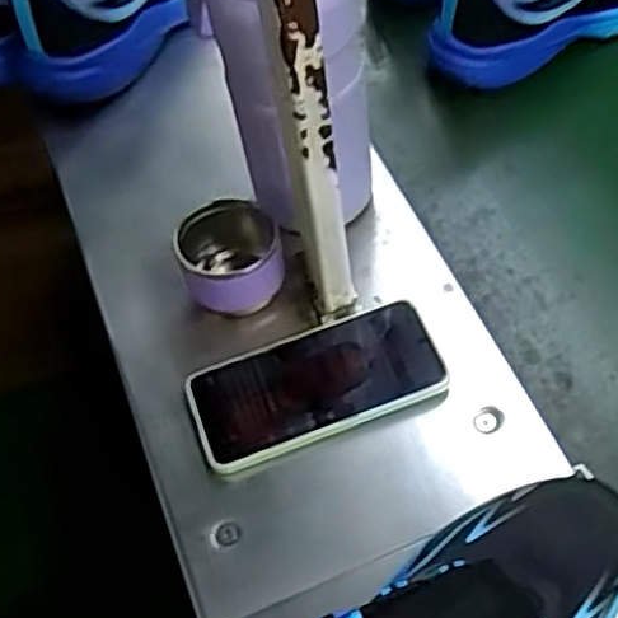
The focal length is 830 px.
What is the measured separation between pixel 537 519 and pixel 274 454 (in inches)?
6.82

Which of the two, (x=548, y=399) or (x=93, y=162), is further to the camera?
(x=93, y=162)

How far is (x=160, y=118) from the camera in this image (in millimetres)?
738

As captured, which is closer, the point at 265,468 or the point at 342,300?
the point at 265,468

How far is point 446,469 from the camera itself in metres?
0.495

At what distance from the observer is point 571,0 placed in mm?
706

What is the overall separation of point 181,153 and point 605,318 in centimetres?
36.3

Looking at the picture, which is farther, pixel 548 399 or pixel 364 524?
pixel 548 399

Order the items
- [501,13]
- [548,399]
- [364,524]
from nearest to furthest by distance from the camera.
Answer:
[364,524] → [548,399] → [501,13]

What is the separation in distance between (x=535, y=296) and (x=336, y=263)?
15.3 centimetres

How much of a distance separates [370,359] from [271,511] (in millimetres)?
120

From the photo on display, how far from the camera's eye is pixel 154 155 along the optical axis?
2.309 ft

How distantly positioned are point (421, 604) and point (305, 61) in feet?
0.866

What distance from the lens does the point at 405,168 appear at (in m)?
0.689

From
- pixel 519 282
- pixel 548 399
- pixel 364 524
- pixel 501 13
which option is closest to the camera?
pixel 364 524

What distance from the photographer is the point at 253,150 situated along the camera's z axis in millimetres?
560

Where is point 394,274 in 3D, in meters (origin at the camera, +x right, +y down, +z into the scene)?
(0.063, -0.024, 0.593)

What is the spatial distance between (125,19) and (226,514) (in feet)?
1.426

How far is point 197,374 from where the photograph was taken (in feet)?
1.815

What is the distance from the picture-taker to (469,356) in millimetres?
550

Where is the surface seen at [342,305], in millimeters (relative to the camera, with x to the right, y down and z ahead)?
(25, -1, 578)

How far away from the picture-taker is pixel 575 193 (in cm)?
65.1

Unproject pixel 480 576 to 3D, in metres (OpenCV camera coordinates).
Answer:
(0.082, 0.128, 0.379)
